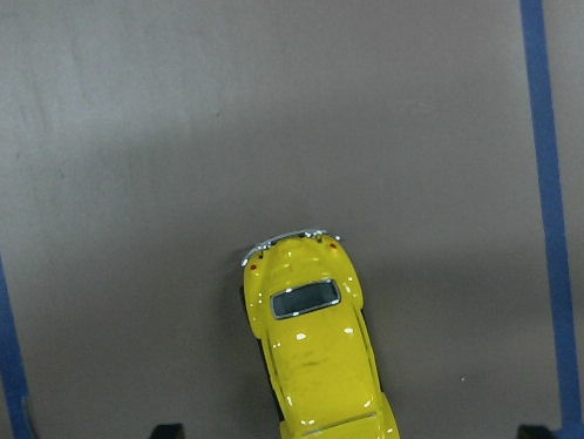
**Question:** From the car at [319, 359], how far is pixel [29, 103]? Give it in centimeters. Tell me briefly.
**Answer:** That's roughly 14.8cm.

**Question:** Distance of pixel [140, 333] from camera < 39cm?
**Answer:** yes

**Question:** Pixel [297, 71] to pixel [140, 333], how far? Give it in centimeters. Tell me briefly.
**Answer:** Approximately 12.4cm.

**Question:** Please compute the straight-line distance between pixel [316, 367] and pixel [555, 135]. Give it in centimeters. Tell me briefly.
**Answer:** 13.8cm or so.

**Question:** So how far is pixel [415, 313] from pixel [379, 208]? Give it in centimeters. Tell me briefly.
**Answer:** approx 4.8cm

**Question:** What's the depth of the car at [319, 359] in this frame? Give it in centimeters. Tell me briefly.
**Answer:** 19.8cm, roughly.

